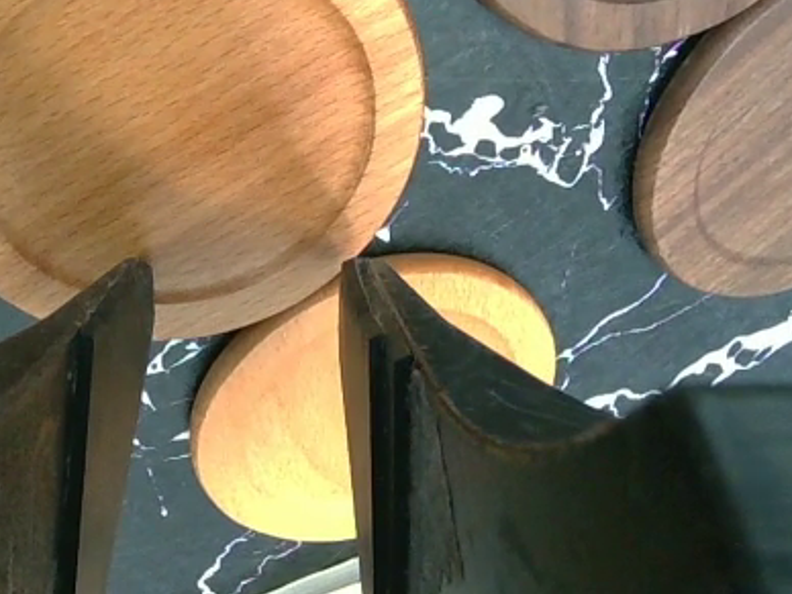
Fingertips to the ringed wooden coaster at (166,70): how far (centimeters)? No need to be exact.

Distance is 4 centimeters.

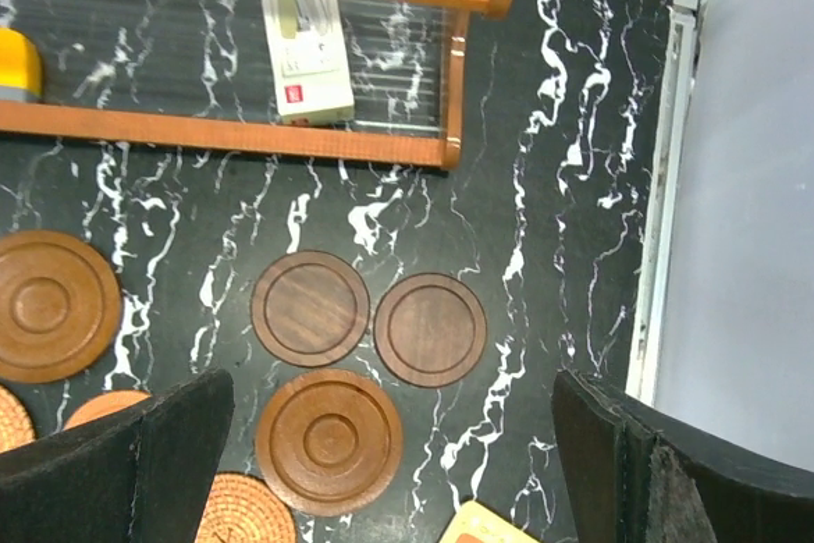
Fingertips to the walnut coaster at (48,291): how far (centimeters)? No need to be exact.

Distance is 35 centimeters.

